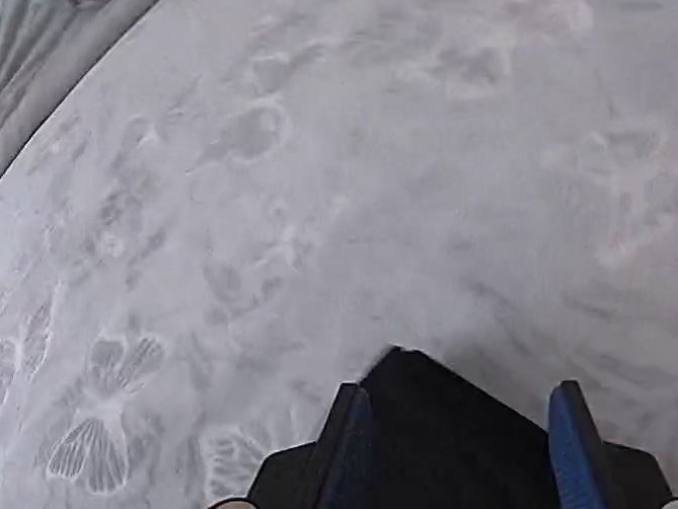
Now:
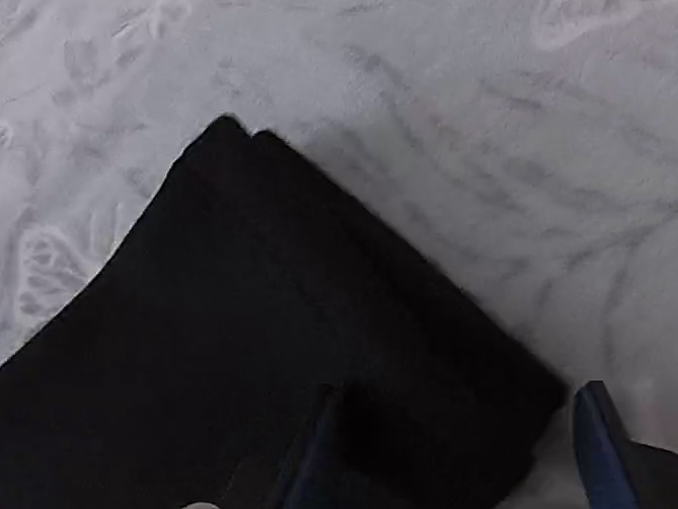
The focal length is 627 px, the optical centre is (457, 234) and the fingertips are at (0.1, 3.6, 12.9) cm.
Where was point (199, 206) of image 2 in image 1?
[371, 415]
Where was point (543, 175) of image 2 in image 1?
[617, 363]
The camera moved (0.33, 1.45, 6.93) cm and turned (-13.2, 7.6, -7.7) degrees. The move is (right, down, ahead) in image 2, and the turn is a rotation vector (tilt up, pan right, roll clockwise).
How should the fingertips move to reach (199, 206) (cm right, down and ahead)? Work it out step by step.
Same point in image 1: (371, 415)
Lens distortion: too large to triangulate
Depth: about 15.9 cm
Right of the camera: about -7.0 cm
Down from the camera: about -0.8 cm
From the fingertips = (right, down, depth) - fingertips = (-7.0, -0.8, 15.9) - (0.1, 3.6, 12.9) = (-7.1, -4.4, 3.0) cm
If I closed now, would that point be between the fingertips? no
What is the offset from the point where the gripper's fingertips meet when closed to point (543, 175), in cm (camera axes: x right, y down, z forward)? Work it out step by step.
Same point in image 1: (617, 363)
Lens distortion: too large to triangulate
Depth: about 15.1 cm
Right of the camera = (x - centre x) * depth / focal length = (543 - 457) * 15.1 / 627 = 2.1 cm
Down from the camera = (y - centre y) * depth / focal length = (175 - 234) * 15.1 / 627 = -1.4 cm
From the fingertips = (right, down, depth) - fingertips = (2.1, -1.4, 15.1) - (0.1, 3.6, 12.9) = (2.0, -5.0, 2.2) cm
If I closed now, would that point be between the fingertips? no
